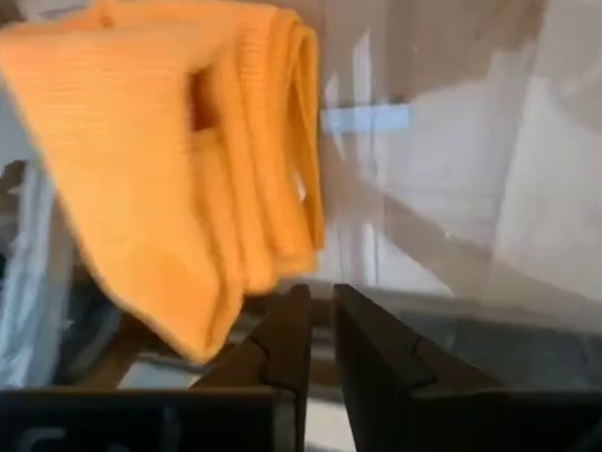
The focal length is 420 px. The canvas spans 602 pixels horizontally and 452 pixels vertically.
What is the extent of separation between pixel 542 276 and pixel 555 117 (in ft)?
0.23

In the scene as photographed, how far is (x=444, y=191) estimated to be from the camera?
0.16 m

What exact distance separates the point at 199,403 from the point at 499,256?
0.547ft

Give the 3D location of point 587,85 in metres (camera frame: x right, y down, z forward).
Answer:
(0.087, -0.043, 0.128)

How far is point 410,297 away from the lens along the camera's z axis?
20.2cm

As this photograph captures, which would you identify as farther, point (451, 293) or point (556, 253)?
point (451, 293)

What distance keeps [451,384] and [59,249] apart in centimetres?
20.4

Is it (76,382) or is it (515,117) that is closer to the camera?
(515,117)

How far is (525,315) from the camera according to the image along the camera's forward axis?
0.624 ft

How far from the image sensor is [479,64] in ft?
0.43

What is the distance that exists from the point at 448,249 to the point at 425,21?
0.09m

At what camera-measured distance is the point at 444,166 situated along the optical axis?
15.6cm

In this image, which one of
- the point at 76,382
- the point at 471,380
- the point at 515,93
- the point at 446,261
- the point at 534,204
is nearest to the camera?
the point at 471,380

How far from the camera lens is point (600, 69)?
0.409 ft

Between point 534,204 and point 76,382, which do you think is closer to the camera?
point 534,204

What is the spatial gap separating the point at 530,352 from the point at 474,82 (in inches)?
5.23

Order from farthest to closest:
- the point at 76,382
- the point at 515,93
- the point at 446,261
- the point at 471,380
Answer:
1. the point at 76,382
2. the point at 446,261
3. the point at 515,93
4. the point at 471,380

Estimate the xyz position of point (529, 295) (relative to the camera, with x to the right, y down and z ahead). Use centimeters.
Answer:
(9.9, 3.0, 18.3)

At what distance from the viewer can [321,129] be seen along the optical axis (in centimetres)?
15.9

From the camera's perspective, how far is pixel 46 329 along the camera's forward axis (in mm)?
203

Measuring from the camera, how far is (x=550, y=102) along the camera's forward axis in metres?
0.13

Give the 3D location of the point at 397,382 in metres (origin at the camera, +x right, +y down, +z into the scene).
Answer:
(0.015, 0.024, 0.065)

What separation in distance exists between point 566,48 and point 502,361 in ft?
0.46
